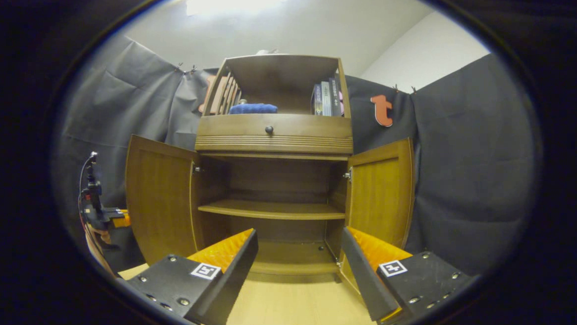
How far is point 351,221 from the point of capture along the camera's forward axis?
0.451 meters

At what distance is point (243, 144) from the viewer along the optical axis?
503mm

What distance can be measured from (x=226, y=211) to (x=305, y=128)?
0.417 meters

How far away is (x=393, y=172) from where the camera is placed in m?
0.267

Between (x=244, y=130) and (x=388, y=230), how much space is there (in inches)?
20.48

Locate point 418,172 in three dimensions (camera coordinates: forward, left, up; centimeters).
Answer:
(88.5, -94.7, -7.8)

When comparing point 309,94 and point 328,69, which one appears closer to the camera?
point 328,69

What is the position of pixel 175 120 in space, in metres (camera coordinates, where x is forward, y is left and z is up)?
(0.743, 0.673, 0.281)

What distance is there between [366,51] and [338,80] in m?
1.935

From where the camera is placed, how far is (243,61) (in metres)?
0.668

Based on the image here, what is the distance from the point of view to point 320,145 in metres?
0.507

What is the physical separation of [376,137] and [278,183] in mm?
733

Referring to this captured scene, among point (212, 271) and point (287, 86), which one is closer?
point (212, 271)

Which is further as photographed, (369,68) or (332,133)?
(369,68)

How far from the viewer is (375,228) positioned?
306 millimetres

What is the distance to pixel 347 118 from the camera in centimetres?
53.2

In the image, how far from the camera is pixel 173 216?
35.8 centimetres

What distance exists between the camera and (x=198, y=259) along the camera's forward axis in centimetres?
8.1

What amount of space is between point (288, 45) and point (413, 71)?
1.663 metres

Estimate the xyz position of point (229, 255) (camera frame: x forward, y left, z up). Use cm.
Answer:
(9.6, 4.6, -7.9)

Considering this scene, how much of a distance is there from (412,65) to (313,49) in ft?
4.549

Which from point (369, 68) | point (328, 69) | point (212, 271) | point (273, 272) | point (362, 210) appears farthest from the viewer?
point (369, 68)

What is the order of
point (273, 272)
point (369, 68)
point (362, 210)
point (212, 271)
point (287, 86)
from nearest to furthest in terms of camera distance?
point (212, 271)
point (362, 210)
point (273, 272)
point (287, 86)
point (369, 68)
